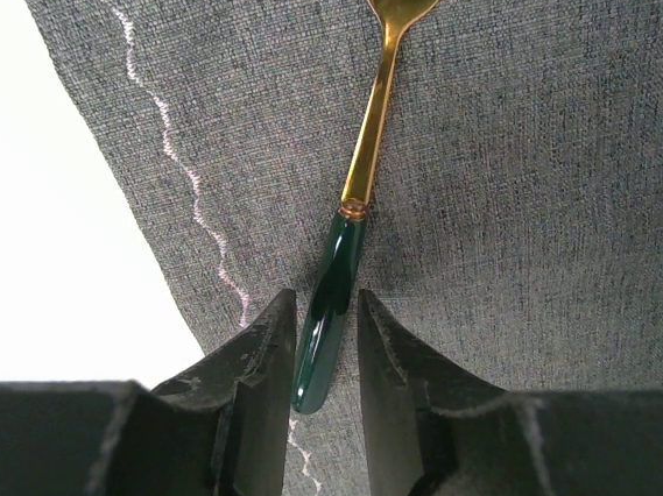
| measured depth of the glossy green rounded utensil handle | 15 cm |
